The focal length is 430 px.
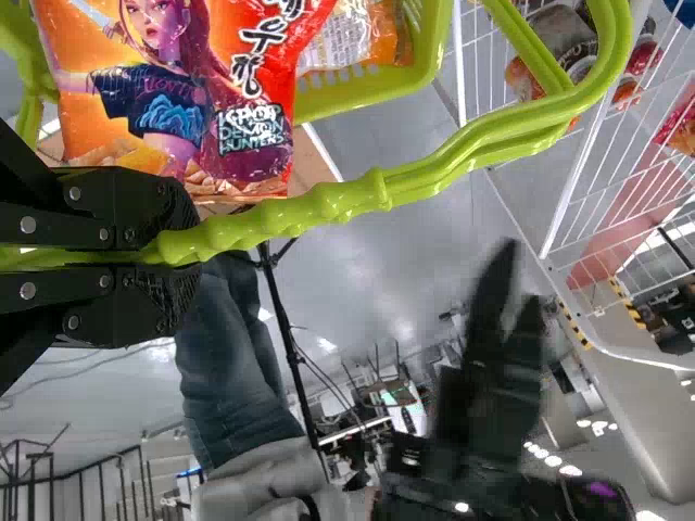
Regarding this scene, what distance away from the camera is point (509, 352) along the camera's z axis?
0.810 feet

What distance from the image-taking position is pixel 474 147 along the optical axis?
17.8 centimetres

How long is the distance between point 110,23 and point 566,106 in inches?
8.90

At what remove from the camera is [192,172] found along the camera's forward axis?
24.3 centimetres

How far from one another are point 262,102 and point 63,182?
143 mm

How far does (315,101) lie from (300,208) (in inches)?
7.64

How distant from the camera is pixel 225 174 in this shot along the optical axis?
251mm

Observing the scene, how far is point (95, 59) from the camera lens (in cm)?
22.2

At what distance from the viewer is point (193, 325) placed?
1095mm

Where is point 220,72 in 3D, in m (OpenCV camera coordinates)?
(-0.071, -0.103, 0.238)

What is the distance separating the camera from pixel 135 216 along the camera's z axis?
15.1 cm

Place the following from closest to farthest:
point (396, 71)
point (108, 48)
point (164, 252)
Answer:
point (164, 252) → point (108, 48) → point (396, 71)

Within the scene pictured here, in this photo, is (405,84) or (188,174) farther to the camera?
(405,84)

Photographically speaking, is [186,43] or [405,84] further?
[405,84]

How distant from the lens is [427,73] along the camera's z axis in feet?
1.05

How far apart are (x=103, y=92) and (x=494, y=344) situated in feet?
0.85

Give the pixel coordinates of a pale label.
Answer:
(364, 39)

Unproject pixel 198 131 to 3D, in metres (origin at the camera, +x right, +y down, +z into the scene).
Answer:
(-0.084, -0.071, 0.241)
